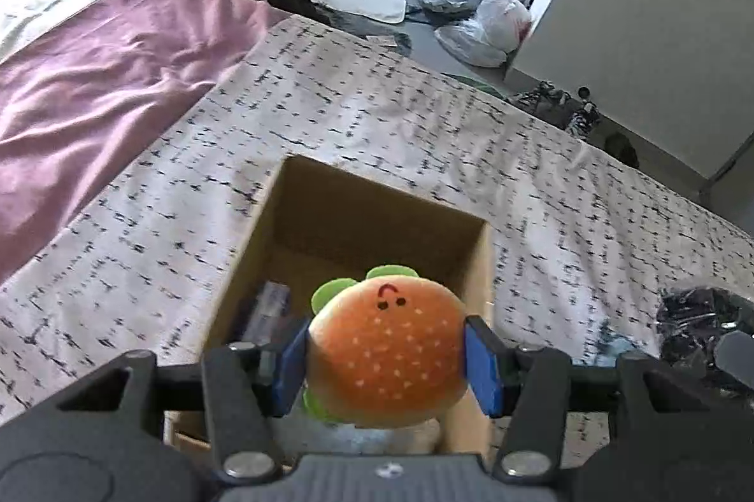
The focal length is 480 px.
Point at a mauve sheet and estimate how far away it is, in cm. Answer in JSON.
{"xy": [44, 119], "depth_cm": 37.8}
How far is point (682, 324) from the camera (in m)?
0.174
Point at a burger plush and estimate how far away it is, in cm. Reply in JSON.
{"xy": [387, 350], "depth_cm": 12.1}
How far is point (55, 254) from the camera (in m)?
0.297
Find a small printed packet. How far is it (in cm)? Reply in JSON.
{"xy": [266, 304], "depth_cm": 27.5}
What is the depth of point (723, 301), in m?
0.165
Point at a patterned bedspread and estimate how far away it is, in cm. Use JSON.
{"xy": [554, 195], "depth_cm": 52.8}
